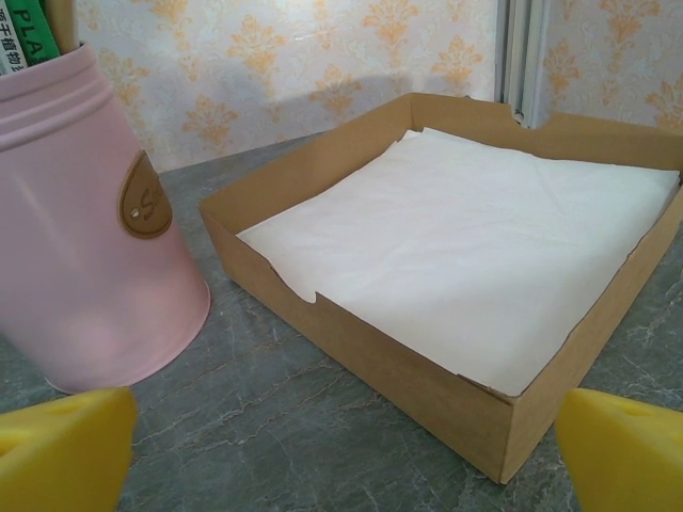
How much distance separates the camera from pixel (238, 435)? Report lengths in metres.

0.195 metres.

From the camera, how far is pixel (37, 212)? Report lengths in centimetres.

16.7 centimetres.

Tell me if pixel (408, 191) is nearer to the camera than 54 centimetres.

Yes.

